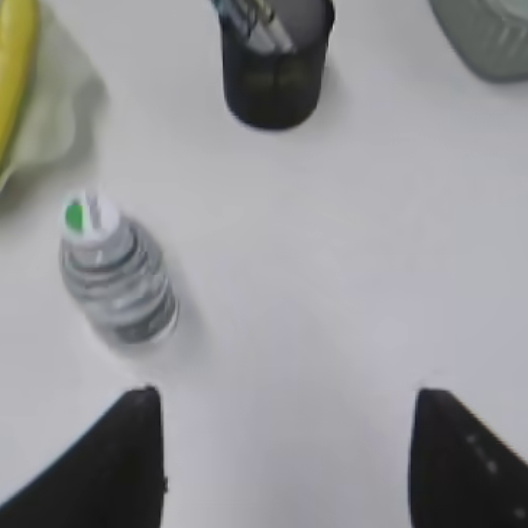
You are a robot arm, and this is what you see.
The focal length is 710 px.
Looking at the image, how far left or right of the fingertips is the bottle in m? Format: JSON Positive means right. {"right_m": -0.085}
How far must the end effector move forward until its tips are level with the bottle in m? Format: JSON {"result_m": 0.240}
